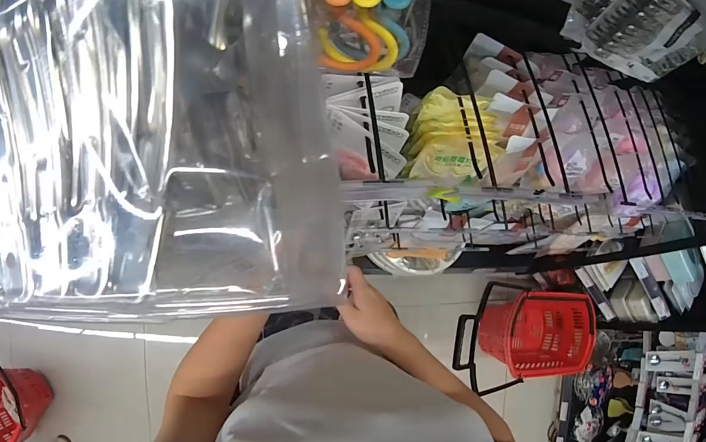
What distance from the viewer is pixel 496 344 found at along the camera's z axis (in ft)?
4.561

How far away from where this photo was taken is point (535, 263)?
4.882 ft

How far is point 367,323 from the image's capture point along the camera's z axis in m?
0.444

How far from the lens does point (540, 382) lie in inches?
64.14

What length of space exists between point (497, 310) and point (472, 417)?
48.15 inches

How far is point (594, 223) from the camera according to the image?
2.729 ft

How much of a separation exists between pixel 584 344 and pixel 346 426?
5.309 feet

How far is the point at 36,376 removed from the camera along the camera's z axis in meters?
1.022

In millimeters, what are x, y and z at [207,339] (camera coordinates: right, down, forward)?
(-162, 132, 376)

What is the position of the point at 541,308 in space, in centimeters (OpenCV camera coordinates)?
(94.4, 41.0, 162.2)

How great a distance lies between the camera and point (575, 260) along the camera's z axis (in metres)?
1.378

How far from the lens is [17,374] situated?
3.006ft

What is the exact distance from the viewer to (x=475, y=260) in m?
1.450

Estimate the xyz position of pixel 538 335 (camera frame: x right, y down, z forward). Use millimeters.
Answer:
(953, 554, 1635)

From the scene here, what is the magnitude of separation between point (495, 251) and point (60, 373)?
202.8 cm
